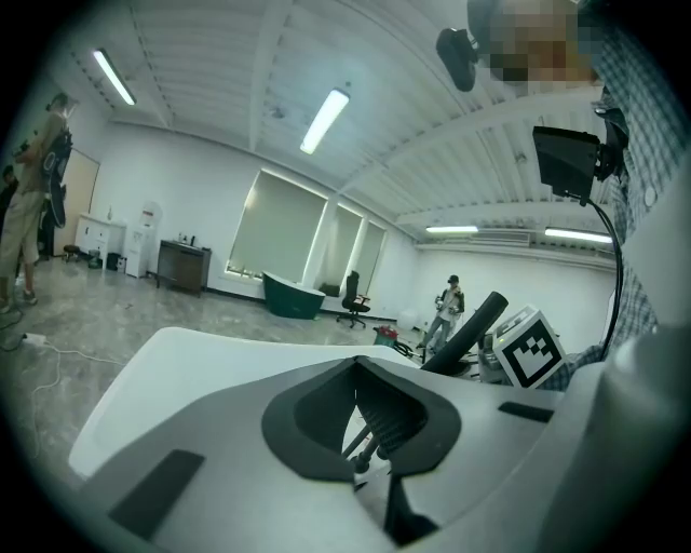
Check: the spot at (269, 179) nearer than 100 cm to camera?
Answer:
no
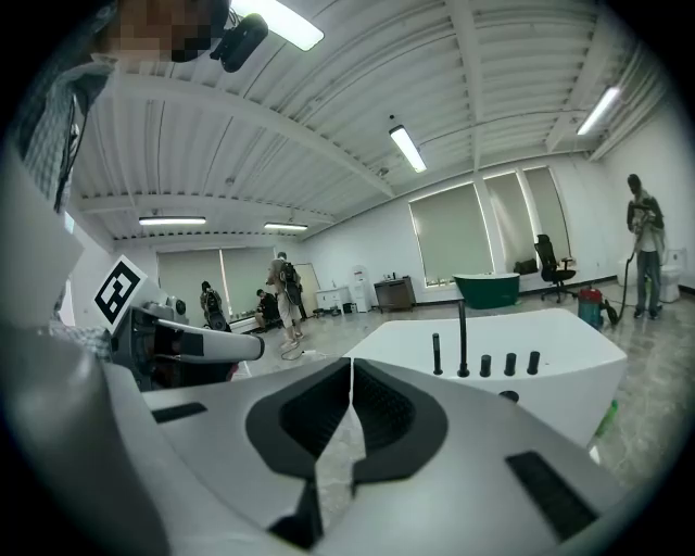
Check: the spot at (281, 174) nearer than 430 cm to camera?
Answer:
yes
